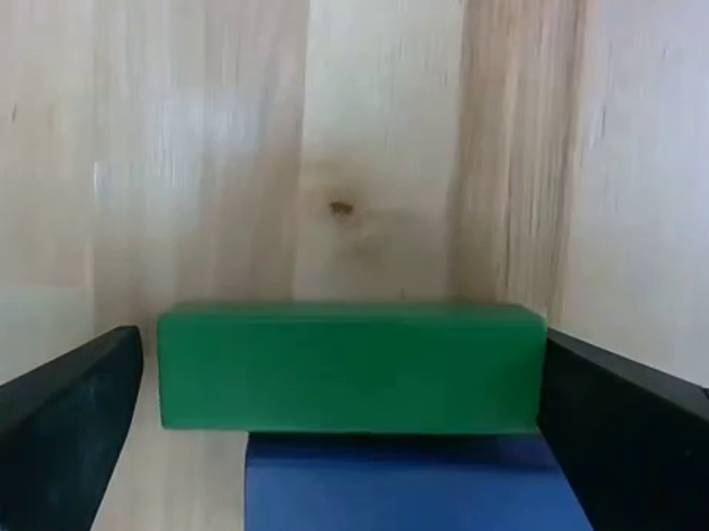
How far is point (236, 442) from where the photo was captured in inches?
4.46

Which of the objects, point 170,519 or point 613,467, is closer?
point 613,467

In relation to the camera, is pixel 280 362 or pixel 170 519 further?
pixel 170 519

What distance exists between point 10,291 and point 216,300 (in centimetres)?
4.6

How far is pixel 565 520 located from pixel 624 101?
0.281 ft

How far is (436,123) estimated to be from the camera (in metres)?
0.109

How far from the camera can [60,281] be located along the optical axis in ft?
0.343

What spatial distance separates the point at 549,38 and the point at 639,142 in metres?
0.029

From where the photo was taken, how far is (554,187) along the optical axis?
113 mm

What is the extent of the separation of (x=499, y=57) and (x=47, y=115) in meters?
0.094

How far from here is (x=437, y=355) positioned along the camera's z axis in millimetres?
97

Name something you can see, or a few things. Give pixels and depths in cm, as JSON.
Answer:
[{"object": "dark blue block", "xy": [411, 492], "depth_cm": 10.1}, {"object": "green block", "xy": [349, 368], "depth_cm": 9.6}]

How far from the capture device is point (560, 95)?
0.111 metres

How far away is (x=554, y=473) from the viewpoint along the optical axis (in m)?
0.103

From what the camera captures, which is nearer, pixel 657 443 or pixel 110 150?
pixel 657 443

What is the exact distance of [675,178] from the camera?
11.5cm

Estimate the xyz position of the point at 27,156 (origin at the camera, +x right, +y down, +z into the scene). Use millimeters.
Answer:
(-69, -23, 100)

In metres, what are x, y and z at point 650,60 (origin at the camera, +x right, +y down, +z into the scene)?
(0.060, -0.042, 0.112)
